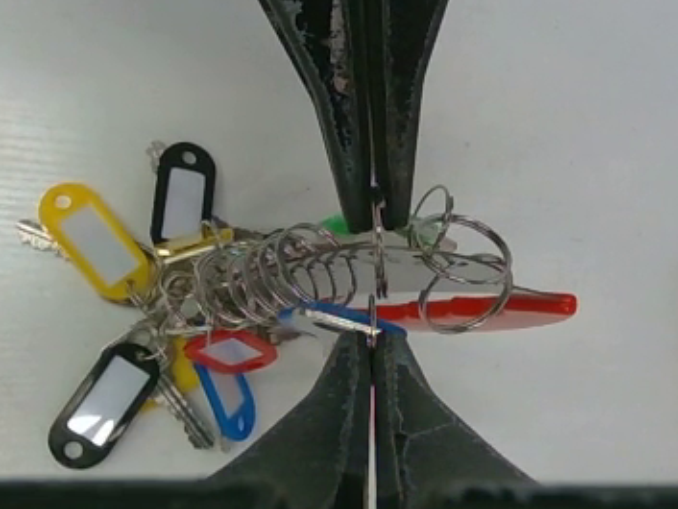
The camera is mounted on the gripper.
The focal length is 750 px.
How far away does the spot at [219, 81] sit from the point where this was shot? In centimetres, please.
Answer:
About 31 centimetres from the camera.
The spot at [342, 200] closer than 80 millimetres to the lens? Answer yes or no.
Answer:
No.
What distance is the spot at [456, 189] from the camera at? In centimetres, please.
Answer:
The spot at [456, 189] sits about 33 centimetres away.
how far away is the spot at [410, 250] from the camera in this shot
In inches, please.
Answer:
It's roughly 6 inches from the lens.
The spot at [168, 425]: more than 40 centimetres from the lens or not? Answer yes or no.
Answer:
No.
